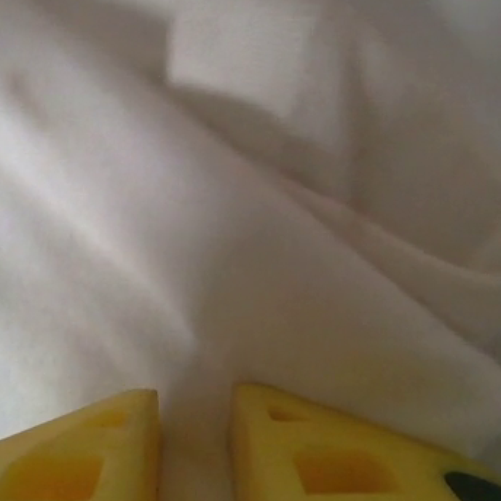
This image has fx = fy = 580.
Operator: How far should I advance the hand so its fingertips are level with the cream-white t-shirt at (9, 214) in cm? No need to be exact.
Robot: 5
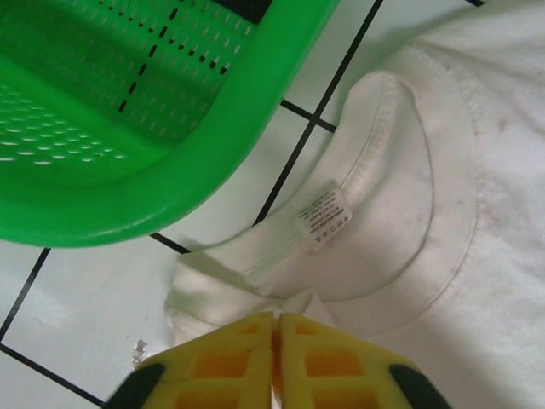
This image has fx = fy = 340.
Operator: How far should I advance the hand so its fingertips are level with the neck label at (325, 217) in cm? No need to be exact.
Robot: 10
